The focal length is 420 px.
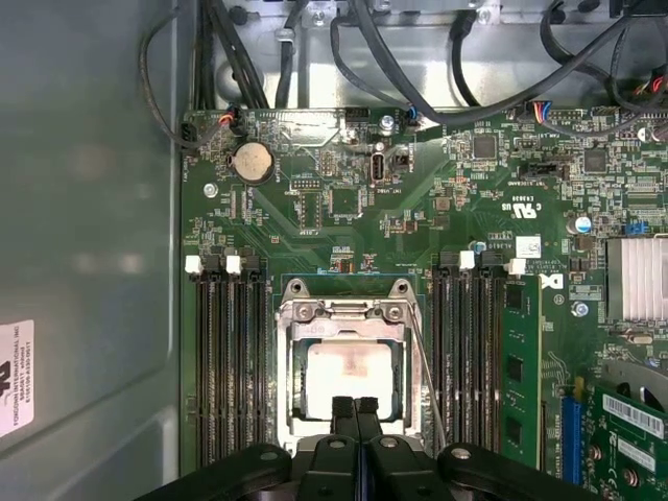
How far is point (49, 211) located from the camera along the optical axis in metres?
0.13

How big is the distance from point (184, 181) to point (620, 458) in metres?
0.24

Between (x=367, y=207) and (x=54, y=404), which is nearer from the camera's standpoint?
(x=54, y=404)

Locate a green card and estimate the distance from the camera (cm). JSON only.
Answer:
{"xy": [519, 365], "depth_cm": 19.4}

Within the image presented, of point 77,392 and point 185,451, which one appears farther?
point 185,451

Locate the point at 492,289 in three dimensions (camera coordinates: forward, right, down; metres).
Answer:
(0.212, 0.082, 0.018)

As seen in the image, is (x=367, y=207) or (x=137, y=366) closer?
(x=137, y=366)

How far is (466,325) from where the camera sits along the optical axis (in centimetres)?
21.4

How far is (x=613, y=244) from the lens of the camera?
210 millimetres

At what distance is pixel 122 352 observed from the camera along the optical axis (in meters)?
0.17

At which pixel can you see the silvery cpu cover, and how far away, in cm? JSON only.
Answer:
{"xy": [346, 311], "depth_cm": 21.3}

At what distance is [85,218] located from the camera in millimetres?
145

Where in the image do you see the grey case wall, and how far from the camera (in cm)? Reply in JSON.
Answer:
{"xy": [84, 261], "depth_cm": 14.5}

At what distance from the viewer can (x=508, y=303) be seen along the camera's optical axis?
202mm

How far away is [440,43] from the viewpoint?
234 mm

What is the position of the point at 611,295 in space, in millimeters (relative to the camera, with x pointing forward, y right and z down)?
(211, 144, 21)

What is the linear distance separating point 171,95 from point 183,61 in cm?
2.6

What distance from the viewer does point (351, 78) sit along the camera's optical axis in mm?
229

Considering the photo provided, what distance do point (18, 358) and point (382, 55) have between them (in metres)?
0.16

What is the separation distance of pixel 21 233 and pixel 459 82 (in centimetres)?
21.1
